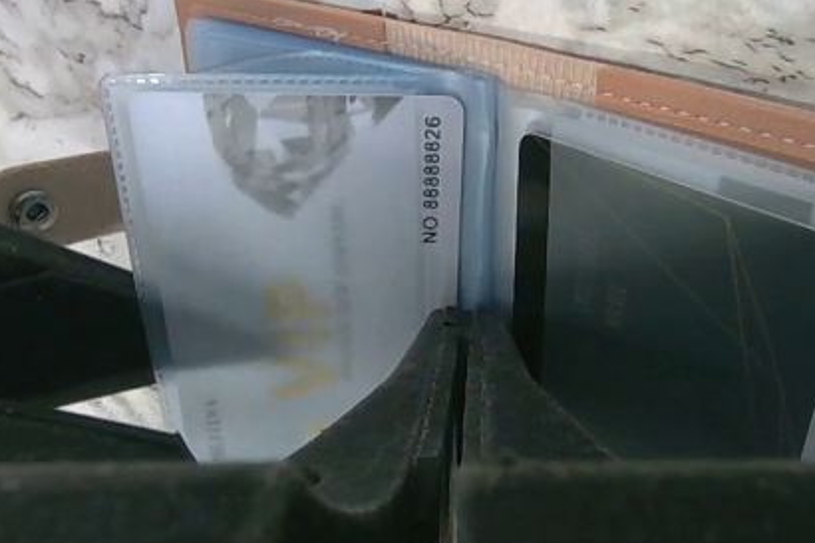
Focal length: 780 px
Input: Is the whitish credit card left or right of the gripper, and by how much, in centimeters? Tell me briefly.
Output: It comes to 3.0 cm left.
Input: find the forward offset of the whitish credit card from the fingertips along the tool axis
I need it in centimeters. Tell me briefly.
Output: 0.6 cm ahead.
